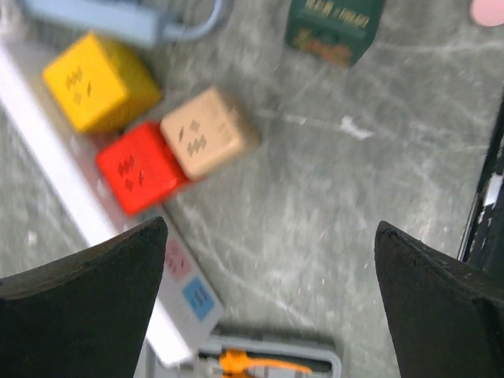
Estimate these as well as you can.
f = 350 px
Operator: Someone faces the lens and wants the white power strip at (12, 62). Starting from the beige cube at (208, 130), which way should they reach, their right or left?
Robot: right
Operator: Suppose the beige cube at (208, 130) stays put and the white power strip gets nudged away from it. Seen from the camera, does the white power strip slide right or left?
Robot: left
